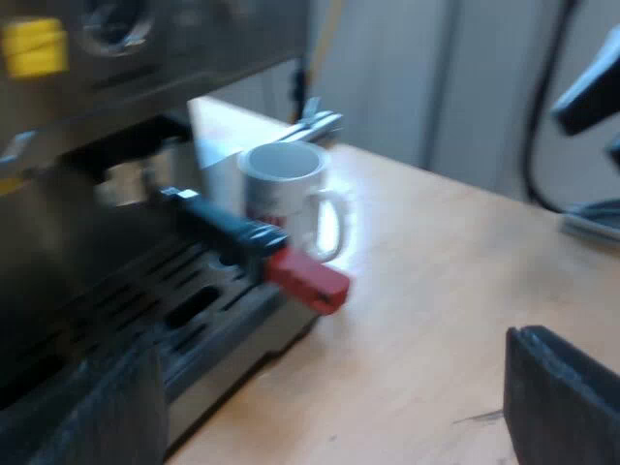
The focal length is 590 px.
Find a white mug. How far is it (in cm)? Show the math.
Pixel: (285, 193)
Edges: (245, 209), (342, 196)
Apparent size = √((342 − 245)² + (209 − 196)²) = 98 px
Physical size ≈ 9.5 cm
Depth = focal length × physical size ÷ apparent size = 590 × 9.5 ÷ 98 = 57.2 cm
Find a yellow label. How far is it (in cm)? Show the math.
Pixel: (35, 43)
Edges: (31, 20), (38, 76)
Apparent size = √((38 − 31)² + (76 − 20)²) = 56 px
Physical size ≈ 2.2 cm
Depth = focal length × physical size ÷ apparent size = 590 × 2.2 ÷ 56 = 23.2 cm
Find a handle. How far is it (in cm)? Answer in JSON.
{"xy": [320, 196], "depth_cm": 53.7}
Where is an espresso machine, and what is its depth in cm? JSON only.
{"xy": [147, 299], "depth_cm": 44.6}
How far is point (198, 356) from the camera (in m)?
0.397
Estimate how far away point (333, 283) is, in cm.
31.2
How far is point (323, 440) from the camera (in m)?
0.411
